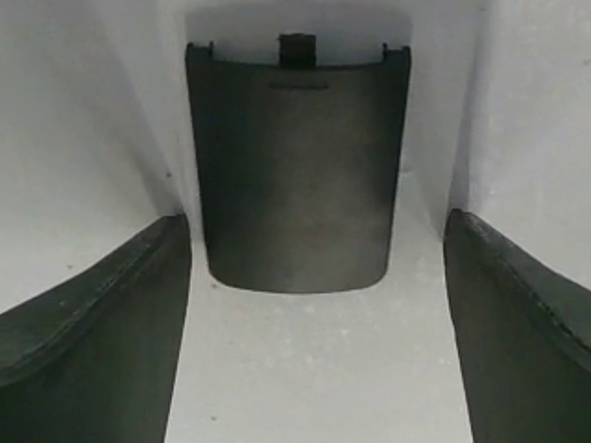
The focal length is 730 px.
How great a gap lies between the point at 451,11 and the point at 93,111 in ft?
0.222

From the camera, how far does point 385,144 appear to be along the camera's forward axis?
0.432 ft

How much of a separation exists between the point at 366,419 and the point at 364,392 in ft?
0.044

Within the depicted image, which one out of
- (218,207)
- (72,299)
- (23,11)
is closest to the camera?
(72,299)

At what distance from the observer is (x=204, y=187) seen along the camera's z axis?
0.142 meters

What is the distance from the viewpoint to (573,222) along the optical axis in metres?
0.152

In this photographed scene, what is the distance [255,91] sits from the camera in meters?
0.123

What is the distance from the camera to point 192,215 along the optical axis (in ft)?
0.505

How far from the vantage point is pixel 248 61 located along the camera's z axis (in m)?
0.126

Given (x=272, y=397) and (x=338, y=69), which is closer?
(x=338, y=69)

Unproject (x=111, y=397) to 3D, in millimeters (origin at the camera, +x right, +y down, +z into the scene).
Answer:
(-24, 23, 99)

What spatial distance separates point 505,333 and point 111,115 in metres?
0.080

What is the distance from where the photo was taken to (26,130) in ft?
0.452

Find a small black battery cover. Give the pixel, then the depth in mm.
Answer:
(296,170), 134 mm

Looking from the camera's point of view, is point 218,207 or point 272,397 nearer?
point 218,207

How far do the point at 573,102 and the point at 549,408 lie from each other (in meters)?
0.069

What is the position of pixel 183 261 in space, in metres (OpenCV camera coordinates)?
(-0.022, 0.008, 0.145)

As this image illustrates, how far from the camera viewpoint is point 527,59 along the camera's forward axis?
4.91 inches
